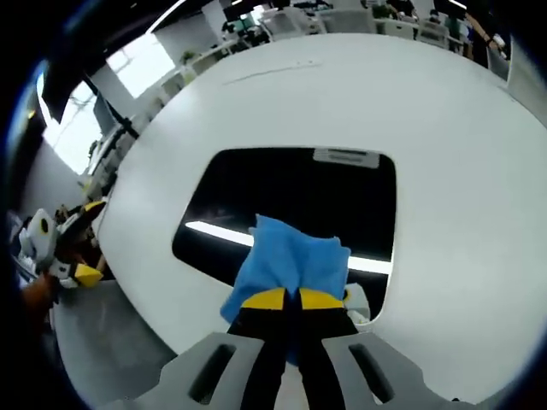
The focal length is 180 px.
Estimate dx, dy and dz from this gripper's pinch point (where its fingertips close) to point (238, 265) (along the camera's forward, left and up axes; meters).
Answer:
(0.025, 0.051, 0.005)

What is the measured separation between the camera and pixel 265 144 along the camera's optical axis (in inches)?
8.79

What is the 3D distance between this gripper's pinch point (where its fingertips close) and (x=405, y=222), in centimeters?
10.3

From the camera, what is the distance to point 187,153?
0.29 metres

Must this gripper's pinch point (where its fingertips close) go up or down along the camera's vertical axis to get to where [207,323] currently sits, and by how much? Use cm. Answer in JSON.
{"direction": "down", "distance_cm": 5.6}

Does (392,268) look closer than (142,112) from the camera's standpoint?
Yes

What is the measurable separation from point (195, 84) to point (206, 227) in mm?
814

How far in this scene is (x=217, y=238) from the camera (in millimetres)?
172

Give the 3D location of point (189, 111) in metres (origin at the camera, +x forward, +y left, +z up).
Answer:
(0.417, 0.275, 0.286)

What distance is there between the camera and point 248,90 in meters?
0.34

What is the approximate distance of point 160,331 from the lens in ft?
0.47

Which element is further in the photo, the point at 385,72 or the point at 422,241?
the point at 385,72

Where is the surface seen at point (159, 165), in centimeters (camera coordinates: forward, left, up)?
(31.5, 26.9, 9.5)

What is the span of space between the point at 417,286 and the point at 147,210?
15.06 inches

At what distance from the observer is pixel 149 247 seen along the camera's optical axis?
0.694 feet

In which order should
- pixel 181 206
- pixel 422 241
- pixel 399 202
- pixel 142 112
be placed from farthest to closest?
pixel 142 112 → pixel 181 206 → pixel 399 202 → pixel 422 241

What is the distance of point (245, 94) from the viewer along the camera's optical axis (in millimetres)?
333

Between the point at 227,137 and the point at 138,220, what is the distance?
22.4 centimetres

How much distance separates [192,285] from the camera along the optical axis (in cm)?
16.2

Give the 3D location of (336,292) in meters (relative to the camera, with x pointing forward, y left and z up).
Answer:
(0.108, -0.035, -0.056)

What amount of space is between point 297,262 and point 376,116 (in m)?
0.21

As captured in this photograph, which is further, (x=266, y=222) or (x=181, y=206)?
(x=181, y=206)

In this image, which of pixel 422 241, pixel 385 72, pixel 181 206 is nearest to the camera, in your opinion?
pixel 422 241

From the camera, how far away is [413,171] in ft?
0.48

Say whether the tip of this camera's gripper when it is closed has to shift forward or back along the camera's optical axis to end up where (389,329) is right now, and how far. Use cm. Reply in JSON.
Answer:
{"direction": "back", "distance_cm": 3.2}

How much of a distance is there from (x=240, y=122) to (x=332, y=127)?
0.516ft

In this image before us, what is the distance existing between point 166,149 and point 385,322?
1.586ft
